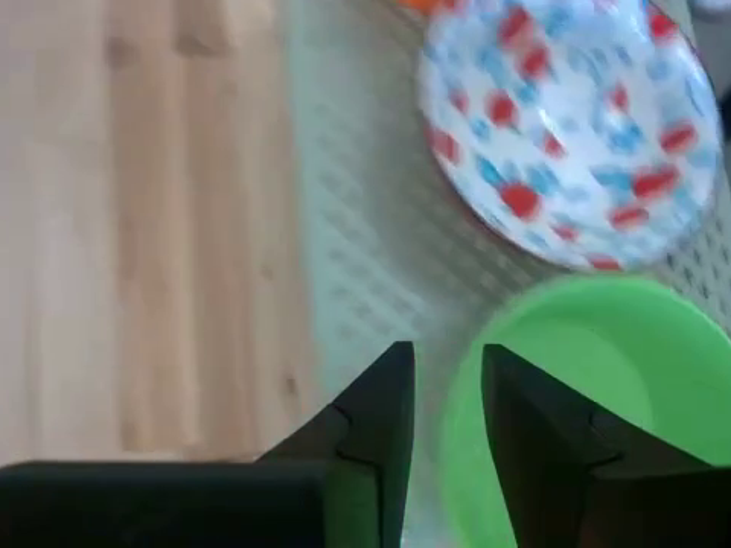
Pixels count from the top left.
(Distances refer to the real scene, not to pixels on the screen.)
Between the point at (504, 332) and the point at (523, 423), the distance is 100 millimeters.
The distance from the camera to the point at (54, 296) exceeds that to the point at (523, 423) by 235 millimeters.
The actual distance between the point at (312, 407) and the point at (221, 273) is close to 106 millimeters.
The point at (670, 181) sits 190 millimeters from the camera.
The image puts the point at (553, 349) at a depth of 194 millimeters.
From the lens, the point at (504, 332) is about 174 millimeters away.
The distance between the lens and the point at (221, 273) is 331 millimeters.
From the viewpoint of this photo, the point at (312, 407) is 325 millimeters away.
